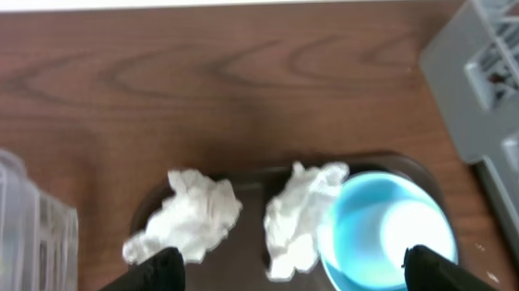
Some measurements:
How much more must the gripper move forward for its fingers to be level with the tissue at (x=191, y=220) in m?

~0.120 meters

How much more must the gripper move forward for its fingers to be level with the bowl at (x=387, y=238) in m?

~0.090 meters

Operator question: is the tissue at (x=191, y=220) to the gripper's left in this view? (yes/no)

yes

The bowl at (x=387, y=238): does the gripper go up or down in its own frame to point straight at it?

down

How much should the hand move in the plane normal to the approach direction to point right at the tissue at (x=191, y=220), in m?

left by 0.080 meters / down by 0.078 meters

